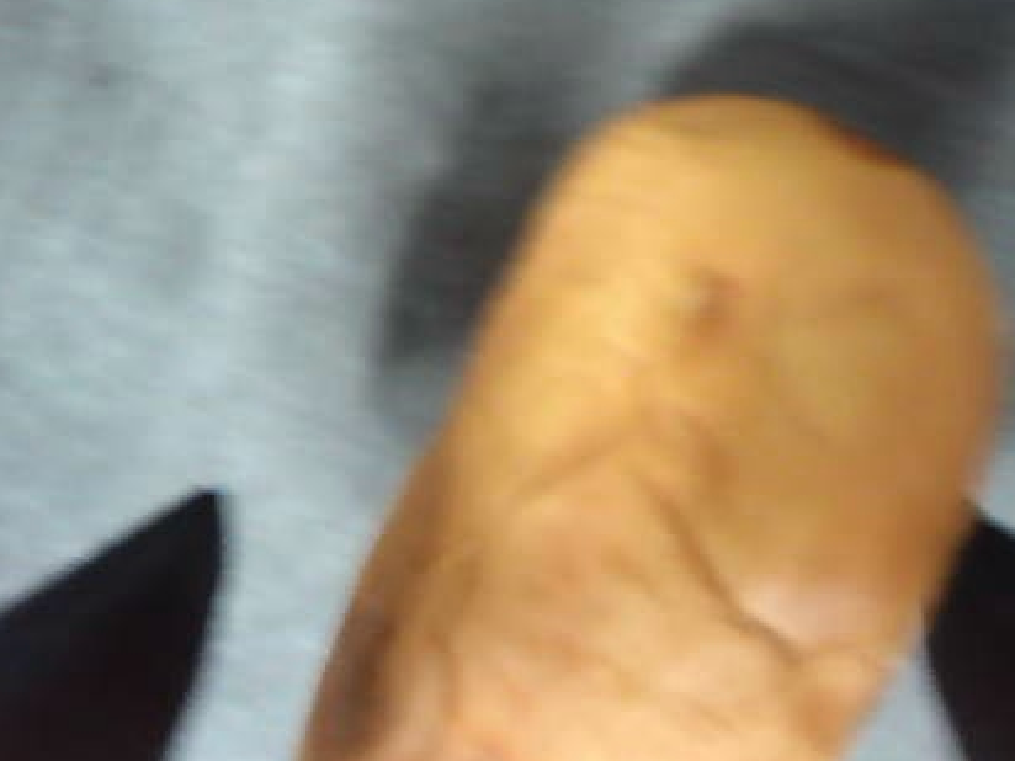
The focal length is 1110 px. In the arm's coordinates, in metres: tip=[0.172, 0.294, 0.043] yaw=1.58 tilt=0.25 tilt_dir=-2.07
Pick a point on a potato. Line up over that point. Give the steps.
Potato: pixel (654, 572)
Spot straight below the gripper: (570, 522)
Gap right in the image ≈ 0.012 m
Gap up in the image ≈ 0.012 m (as if seen from straight overhead; perspective puts the point's pixel below the landing spot)
Image right, in the arm's axes = (cos(yaw), sin(yaw)) = (cos(1.58), sin(1.58)) = (-0.009, 1.000)
Image up, in the arm's axes = (-sin(yaw), cos(yaw)) = (-1.000, -0.009)
Move = gap right × image right + gap up × image up = 0.012 × (-0.009, 1.000) + 0.012 × (-1.000, -0.009) = (-0.012, 0.012) m
New position = tip + move = (0.172, 0.294) + (-0.012, 0.012) = (0.160, 0.306) m
Distance to move = √((-0.012)² + 0.012²) = 0.017 m
Lined up before moving (within 0.02 m)? 0.017 < 0.02, so yes
